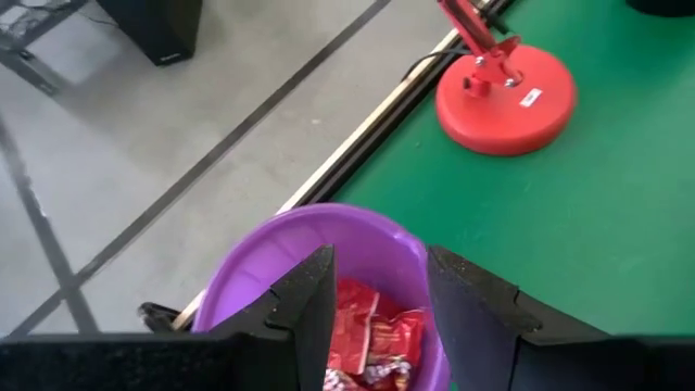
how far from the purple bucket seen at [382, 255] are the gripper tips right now 15.5cm
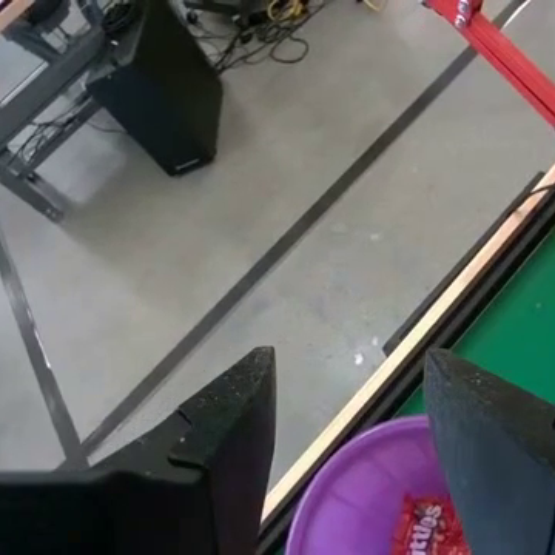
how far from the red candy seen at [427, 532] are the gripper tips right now 28.7cm
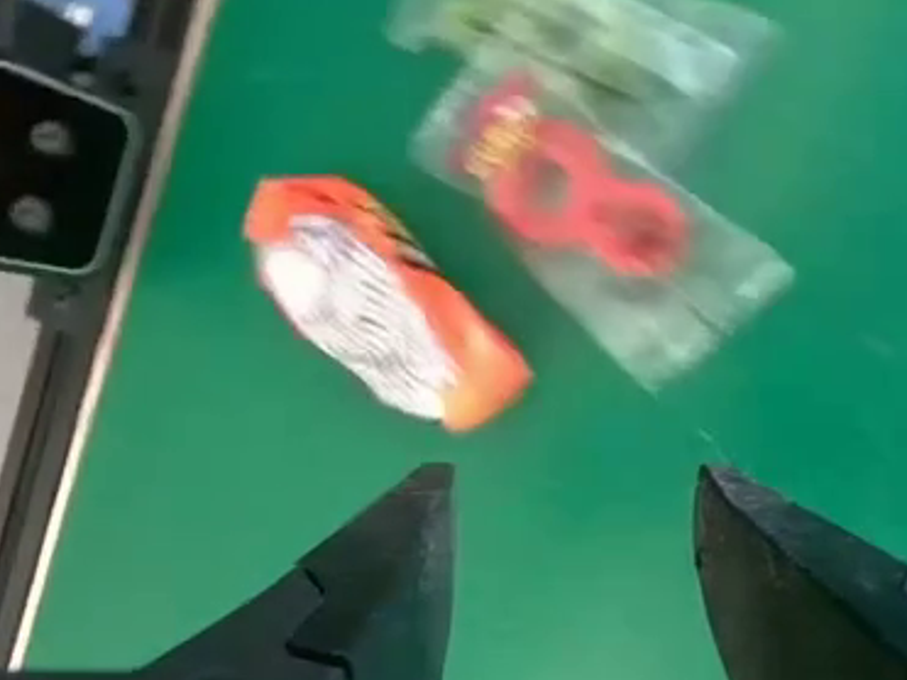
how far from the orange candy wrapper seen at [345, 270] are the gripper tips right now 8.9cm
